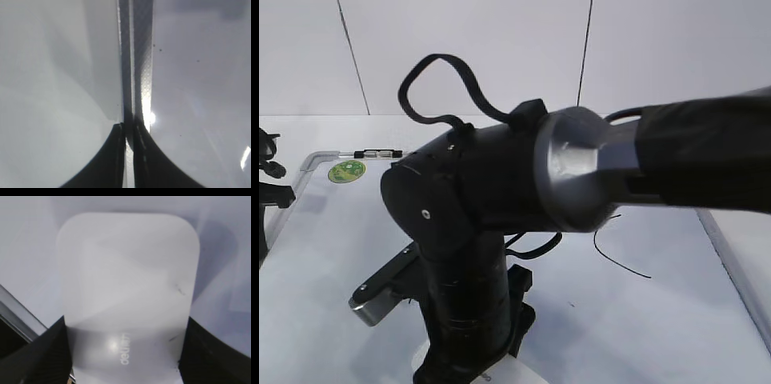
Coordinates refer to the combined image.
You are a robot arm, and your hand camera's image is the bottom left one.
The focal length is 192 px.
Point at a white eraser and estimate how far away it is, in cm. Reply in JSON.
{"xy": [127, 294], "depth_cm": 8.9}
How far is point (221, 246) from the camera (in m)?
0.113
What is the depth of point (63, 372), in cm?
9.4
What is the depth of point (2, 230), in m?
0.125
